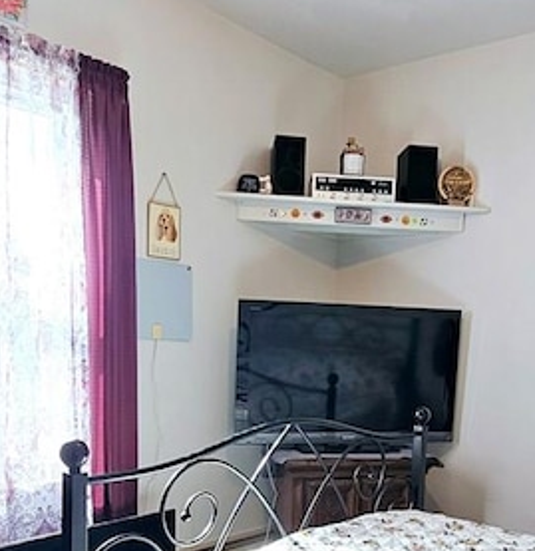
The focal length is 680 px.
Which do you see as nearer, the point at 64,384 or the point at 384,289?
the point at 64,384

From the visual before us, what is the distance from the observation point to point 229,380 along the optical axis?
3292 mm

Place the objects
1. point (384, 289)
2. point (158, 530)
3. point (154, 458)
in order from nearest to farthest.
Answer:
point (158, 530) < point (154, 458) < point (384, 289)

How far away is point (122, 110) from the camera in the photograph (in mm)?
2866

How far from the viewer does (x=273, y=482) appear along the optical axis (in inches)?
115

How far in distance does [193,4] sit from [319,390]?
5.78ft

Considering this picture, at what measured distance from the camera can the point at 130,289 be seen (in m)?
2.80

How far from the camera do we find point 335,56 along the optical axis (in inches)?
144

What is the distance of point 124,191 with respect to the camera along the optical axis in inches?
111

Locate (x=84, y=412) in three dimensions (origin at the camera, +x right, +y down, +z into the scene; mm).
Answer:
(-699, 542, 2630)

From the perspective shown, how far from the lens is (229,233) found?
3.35m

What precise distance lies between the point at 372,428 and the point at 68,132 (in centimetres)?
181

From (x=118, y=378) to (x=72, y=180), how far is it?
761 mm

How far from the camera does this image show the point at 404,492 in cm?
305

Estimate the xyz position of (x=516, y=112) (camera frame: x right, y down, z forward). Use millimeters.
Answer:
(1148, -719, 3238)

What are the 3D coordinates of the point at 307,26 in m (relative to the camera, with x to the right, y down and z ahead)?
(0.20, -1.08, 3.34)

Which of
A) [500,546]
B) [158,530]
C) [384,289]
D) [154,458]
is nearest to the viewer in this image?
[500,546]

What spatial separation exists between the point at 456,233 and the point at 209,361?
4.42 feet

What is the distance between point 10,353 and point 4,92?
0.88 metres

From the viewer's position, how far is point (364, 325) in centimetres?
324

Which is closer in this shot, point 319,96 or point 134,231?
point 134,231

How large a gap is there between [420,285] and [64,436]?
188cm

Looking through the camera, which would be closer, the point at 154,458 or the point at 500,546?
the point at 500,546
